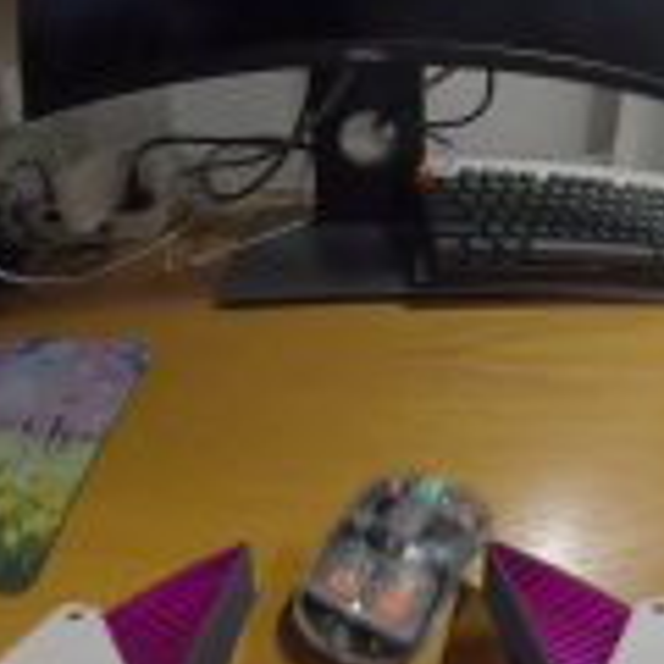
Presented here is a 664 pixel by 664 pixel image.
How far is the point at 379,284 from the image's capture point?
37.6 centimetres

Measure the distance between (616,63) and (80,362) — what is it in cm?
46.8

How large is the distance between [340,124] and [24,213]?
0.452 m

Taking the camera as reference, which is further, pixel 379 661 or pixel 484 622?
pixel 484 622

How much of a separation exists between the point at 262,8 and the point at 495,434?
1.037ft

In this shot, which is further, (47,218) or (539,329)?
(47,218)

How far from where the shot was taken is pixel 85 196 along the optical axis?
0.462 m

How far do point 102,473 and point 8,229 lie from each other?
1.656 feet

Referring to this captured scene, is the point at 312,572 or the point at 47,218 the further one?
the point at 47,218

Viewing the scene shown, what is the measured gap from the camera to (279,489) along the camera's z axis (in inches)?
9.28

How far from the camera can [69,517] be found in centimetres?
22.2

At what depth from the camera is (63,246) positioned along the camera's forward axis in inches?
20.67

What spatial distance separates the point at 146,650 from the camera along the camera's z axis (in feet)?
0.273

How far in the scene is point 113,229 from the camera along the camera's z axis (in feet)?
1.686

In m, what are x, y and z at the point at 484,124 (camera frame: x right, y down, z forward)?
(0.191, -0.273, 0.566)

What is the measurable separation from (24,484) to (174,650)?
216 millimetres

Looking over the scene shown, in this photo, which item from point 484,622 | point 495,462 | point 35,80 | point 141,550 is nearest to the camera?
point 484,622

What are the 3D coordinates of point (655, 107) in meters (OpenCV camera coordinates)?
(0.416, -0.310, 0.481)

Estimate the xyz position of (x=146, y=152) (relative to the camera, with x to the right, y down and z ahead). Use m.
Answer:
(-0.210, -0.203, 0.489)

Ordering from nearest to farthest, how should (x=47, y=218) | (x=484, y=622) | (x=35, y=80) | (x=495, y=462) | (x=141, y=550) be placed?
(x=484, y=622)
(x=141, y=550)
(x=495, y=462)
(x=35, y=80)
(x=47, y=218)

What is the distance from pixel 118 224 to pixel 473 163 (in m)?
0.401

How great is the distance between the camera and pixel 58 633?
80mm

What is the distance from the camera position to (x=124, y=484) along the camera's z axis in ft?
0.793
